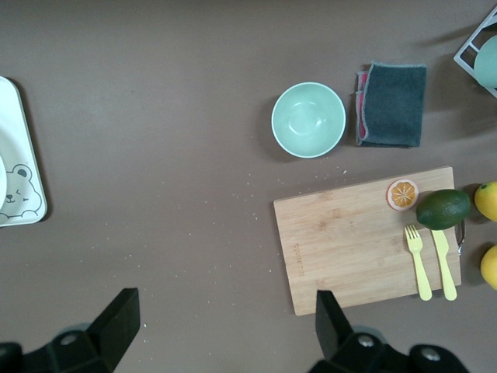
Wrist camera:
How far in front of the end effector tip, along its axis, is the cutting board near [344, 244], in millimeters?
391
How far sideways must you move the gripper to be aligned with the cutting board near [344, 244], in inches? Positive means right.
+7.5
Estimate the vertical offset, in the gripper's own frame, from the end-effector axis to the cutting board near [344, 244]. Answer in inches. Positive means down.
+3.6
